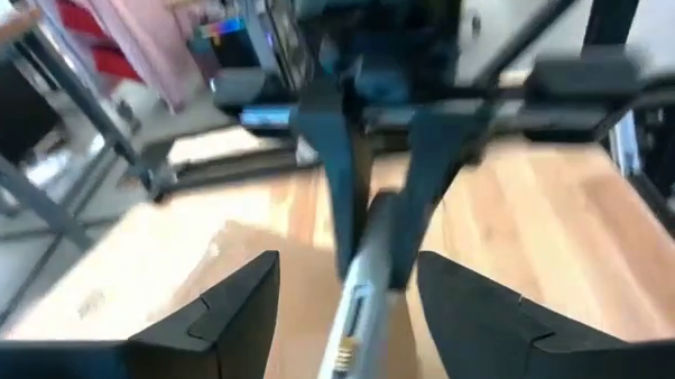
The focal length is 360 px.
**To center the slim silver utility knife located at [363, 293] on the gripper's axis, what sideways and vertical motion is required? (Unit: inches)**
0.3 inches right / 1.0 inches down.

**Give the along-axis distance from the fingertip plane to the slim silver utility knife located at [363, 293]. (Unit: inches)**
1.0 inches.

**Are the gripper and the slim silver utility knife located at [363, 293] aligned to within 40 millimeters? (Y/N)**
Y.

